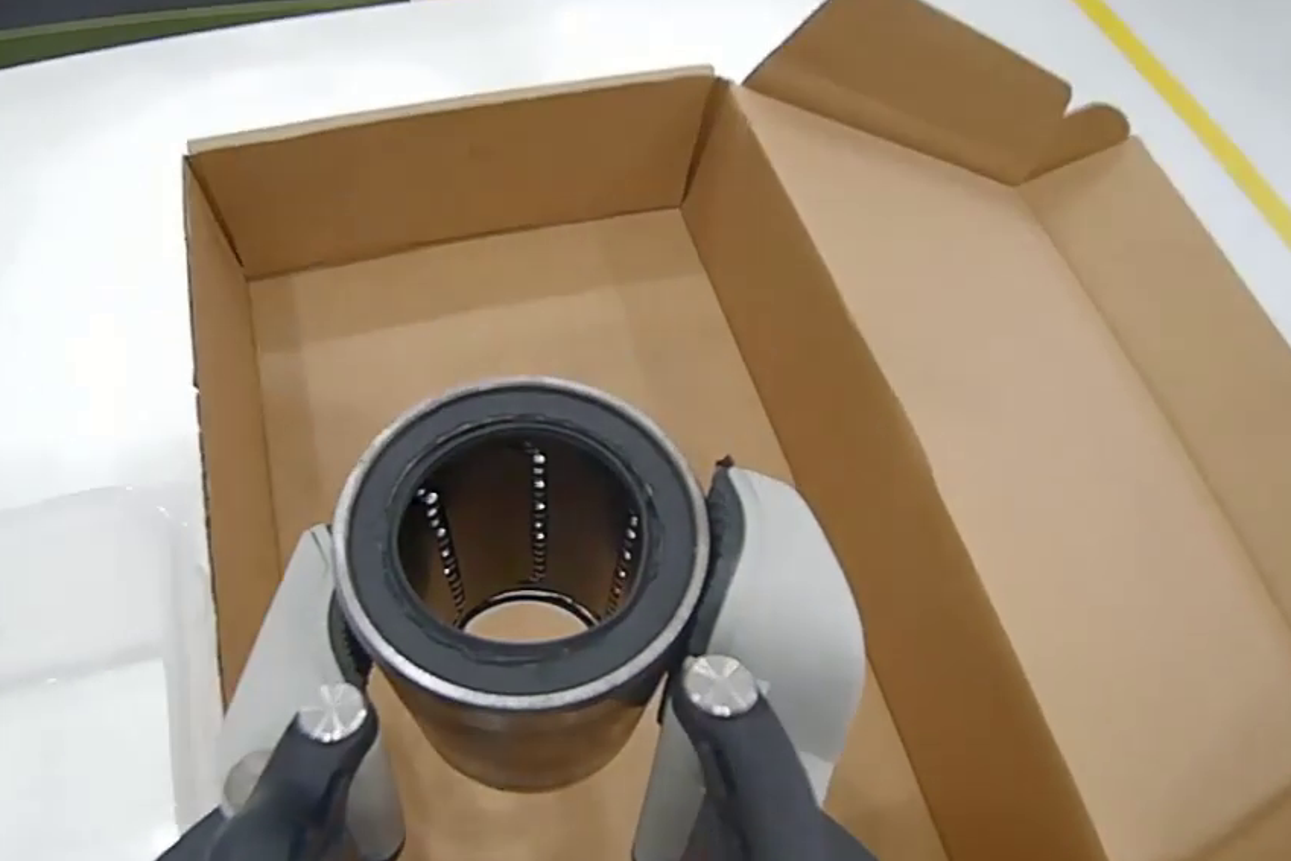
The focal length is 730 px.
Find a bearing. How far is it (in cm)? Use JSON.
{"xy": [519, 662], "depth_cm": 9.8}
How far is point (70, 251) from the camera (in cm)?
31.9
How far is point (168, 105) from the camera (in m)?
0.355
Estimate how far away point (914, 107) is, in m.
0.307
